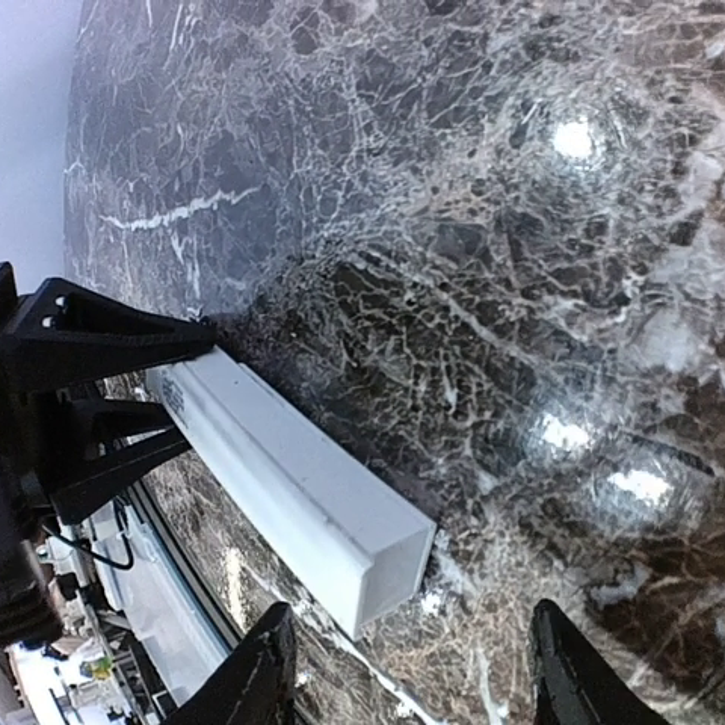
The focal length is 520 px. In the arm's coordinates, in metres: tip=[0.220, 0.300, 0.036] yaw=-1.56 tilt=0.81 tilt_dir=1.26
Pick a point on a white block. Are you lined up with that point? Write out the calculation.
White block: pixel (352, 539)
Where the gripper would land, going straight down: (499, 567)
Error right in the picture ≈ -0.025 m
Error up in the picture ≈ 0.007 m
Picture right, in the arm's axes = (cos(yaw), sin(yaw)) = (cos(-1.56), sin(-1.56)) = (0.011, -1.000)
Picture up, in the arm's axes = (-sin(yaw), cos(yaw)) = (1.000, 0.011)
Move = error right × picture right + error up × picture up = -0.025 × (0.011, -1.000) + 0.007 × (1.000, 0.011) = (0.007, 0.025) m
Target = tip + move = (0.220, 0.300) + (0.007, 0.025) = (0.227, 0.325) m
Distance to move = √(0.007² + 0.025²) = 0.026 m
Lined up (within 0.02 m)? 0.026 ≥ 0.02, so no
